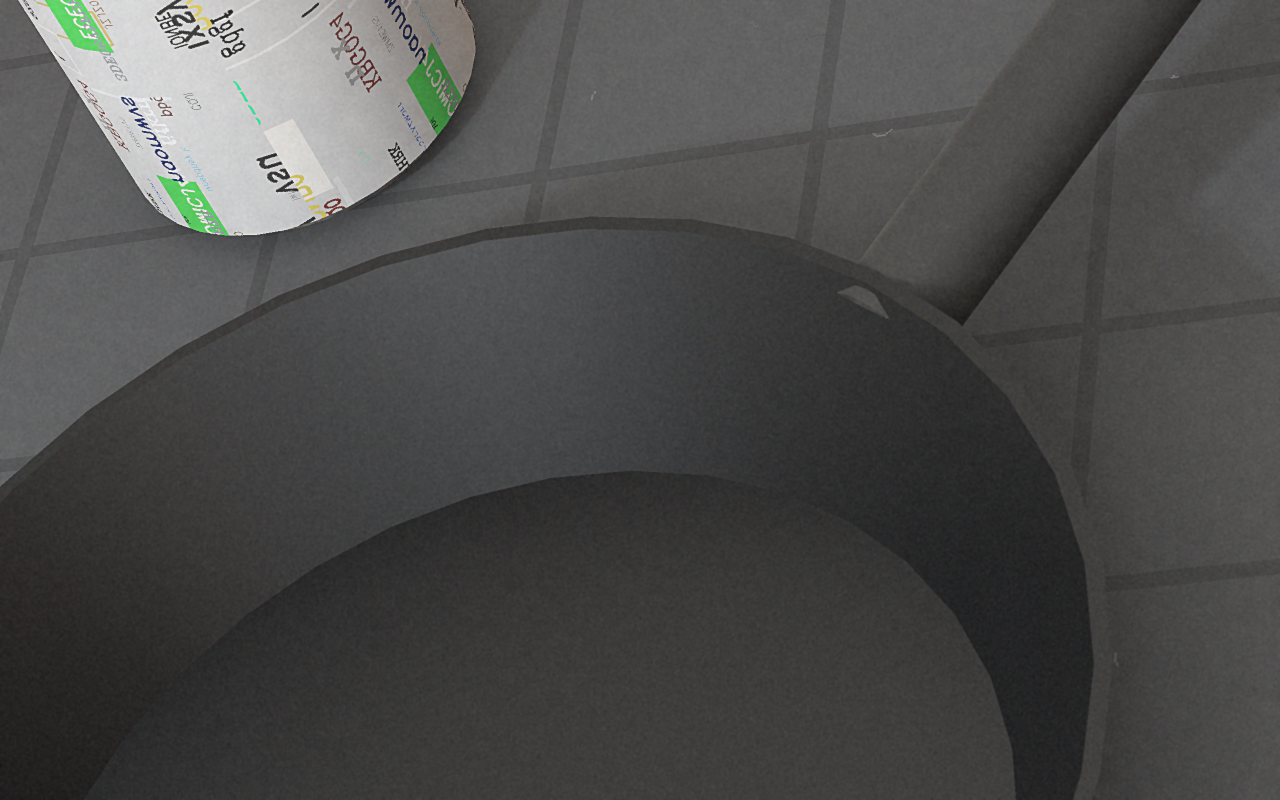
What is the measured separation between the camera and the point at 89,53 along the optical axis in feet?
2.607

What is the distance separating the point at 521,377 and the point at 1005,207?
0.334 ft

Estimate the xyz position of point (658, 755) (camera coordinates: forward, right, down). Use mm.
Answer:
(704, 3, 62)

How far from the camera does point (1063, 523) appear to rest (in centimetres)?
65.5

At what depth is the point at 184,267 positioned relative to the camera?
0.837m

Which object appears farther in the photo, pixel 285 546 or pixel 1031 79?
pixel 285 546

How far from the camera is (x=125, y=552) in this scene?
0.752 meters

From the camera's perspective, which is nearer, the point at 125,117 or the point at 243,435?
the point at 243,435

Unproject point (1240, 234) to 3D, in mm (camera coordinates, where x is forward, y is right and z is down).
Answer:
(740, 110, -30)

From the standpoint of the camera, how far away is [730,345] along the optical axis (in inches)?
28.68

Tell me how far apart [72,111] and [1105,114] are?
0.269m

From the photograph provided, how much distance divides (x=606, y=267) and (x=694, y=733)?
0.090 metres

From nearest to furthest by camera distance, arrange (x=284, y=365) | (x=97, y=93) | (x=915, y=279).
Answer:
(x=915, y=279)
(x=284, y=365)
(x=97, y=93)

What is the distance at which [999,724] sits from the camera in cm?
68.2

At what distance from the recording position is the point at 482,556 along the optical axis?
74.9 centimetres

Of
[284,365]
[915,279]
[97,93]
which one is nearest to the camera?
[915,279]

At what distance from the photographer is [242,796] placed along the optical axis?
2.400ft

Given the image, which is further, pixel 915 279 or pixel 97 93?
pixel 97 93

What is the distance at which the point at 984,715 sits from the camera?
685mm

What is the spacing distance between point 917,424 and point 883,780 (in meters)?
0.063

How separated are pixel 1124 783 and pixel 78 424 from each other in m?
0.209

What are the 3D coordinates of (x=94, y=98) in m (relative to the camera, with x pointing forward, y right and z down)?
(0.812, -0.110, -0.061)
